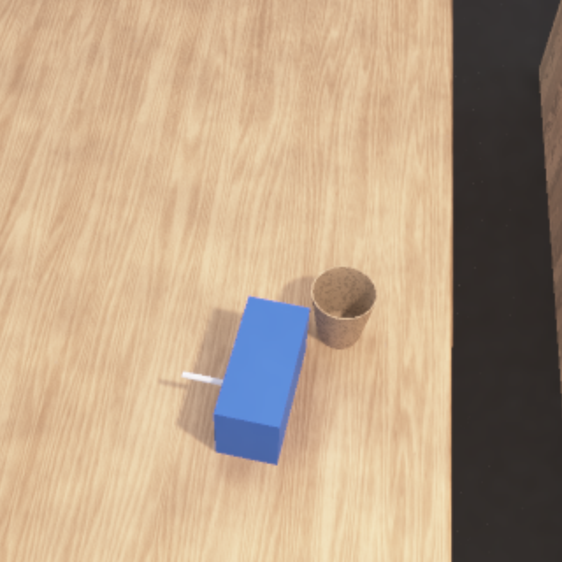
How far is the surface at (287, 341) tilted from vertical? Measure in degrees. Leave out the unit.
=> 90
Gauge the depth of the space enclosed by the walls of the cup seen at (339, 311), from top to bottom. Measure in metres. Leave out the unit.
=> 0.046
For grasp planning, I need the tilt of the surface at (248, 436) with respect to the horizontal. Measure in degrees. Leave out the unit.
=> 90
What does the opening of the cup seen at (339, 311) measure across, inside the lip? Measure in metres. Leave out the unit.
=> 0.046
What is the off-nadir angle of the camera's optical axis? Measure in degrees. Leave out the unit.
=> 37
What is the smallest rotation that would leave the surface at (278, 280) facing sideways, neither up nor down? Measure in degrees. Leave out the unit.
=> 90
